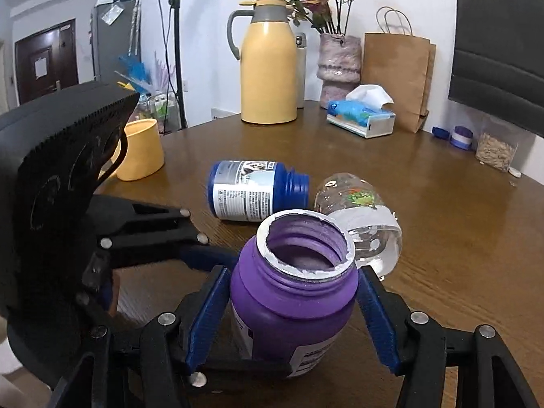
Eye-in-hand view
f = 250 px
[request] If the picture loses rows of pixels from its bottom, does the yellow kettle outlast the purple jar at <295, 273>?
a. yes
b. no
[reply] a
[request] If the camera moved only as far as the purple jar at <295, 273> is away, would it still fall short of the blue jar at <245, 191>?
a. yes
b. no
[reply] a
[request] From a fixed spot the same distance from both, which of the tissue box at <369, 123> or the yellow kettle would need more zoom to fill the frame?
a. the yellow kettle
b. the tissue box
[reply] b
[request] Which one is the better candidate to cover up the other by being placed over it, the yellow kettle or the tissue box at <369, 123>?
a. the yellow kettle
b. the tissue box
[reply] a
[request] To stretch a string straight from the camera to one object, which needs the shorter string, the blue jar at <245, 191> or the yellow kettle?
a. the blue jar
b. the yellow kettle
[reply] a
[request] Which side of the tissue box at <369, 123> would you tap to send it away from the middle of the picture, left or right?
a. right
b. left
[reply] b
